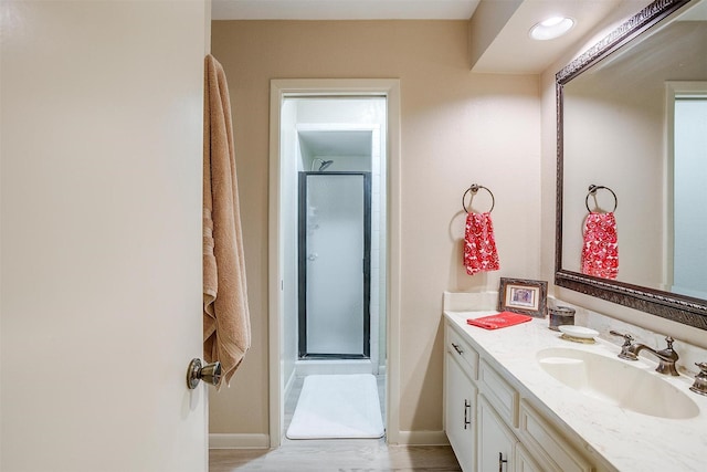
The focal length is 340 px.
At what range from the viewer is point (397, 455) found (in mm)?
1943

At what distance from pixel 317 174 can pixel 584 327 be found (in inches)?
98.7

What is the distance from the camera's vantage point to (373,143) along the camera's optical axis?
119 inches

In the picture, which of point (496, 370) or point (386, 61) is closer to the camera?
point (496, 370)

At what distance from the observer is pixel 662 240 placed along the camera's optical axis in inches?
47.0

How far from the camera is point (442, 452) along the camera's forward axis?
198 centimetres

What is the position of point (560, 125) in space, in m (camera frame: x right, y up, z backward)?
(1.10, 0.59, -1.80)

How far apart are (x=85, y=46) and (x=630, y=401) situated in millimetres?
1676

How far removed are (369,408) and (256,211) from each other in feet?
5.25

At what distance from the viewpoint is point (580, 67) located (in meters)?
1.64

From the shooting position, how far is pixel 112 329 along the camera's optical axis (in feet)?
1.62

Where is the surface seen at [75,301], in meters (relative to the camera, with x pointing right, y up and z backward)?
(-0.35, -0.08, -0.42)

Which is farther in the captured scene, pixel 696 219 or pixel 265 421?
pixel 265 421

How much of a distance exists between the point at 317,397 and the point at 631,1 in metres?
2.88

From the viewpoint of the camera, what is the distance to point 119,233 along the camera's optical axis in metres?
0.51

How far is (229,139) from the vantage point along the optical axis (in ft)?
3.57

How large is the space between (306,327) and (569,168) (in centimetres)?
257

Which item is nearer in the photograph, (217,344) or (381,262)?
(217,344)

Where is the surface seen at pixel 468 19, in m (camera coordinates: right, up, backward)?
(0.68, 1.27, -2.00)

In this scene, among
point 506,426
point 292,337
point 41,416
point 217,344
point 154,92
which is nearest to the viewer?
point 41,416

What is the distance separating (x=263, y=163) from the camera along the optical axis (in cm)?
202

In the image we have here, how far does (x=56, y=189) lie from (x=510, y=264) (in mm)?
2105

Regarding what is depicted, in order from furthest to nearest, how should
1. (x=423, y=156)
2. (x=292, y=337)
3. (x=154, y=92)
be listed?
(x=292, y=337), (x=423, y=156), (x=154, y=92)
